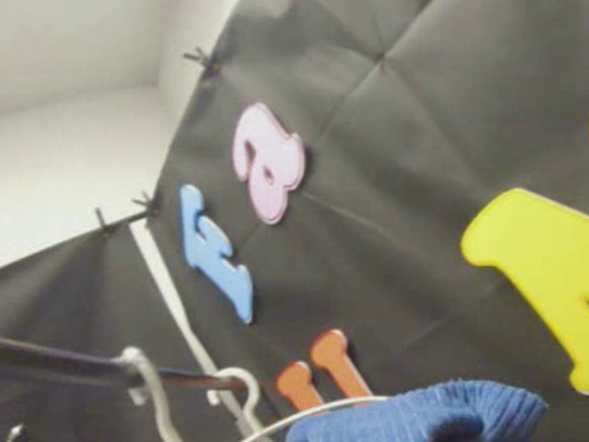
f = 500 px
Depth reading at the spot at pixel (250, 101)? (in cm) Answer: Approximately 93.6 cm
which one closer to camera, the spot at pixel (571, 305) or the spot at pixel (291, 11)? Answer: The spot at pixel (571, 305)
How far from the camera would you say the spot at pixel (554, 208) is? (in cm) Answer: Approximately 47.2 cm
Please tell me the depth of the spot at pixel (37, 58) as seen from the camera. (in cm) Answer: Approximately 198.5 cm
How far away from the viewer does the spot at pixel (432, 126) sit? (in cm) Answer: Approximately 60.6 cm
Estimate, in the real 3D scene, the distance from the spot at pixel (291, 11) to the spot at pixel (250, 101). (in cm) Answer: Approximately 21.7 cm
depth of the spot at pixel (296, 254)
(in cm) Answer: Approximately 88.2 cm
How far do you reckon the spot at pixel (554, 208) is from the spot at pixel (432, 126)? (in cm) Answer: Approximately 20.9 cm
